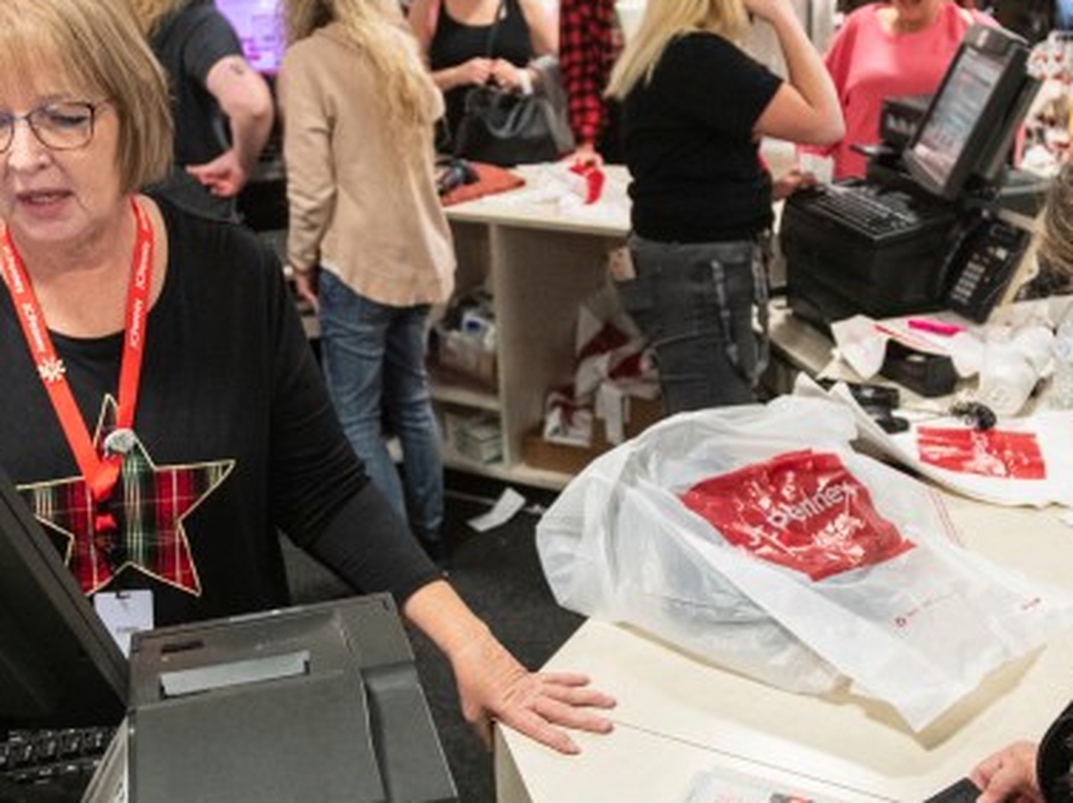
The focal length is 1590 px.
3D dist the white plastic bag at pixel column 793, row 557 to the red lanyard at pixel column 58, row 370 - 2.3 feet
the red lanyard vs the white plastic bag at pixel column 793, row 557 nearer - the red lanyard
